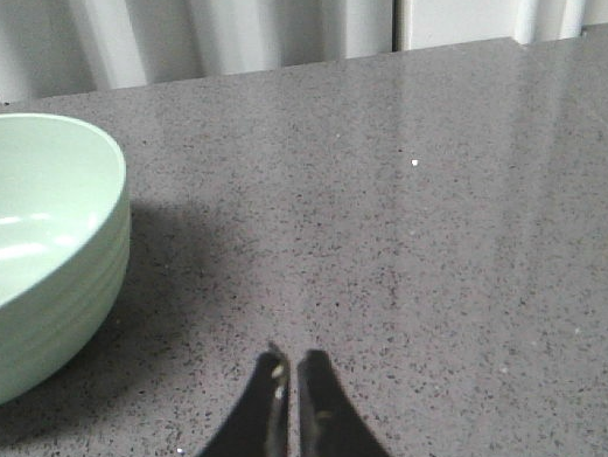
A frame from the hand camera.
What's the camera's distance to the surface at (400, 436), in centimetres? 26.5 centimetres
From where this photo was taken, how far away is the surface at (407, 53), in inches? 24.1 inches
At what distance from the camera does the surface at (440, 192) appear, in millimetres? 413 millimetres
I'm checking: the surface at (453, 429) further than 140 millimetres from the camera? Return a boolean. true
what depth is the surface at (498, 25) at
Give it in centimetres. 60.6 centimetres
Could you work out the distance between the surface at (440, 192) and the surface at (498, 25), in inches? 11.3 inches
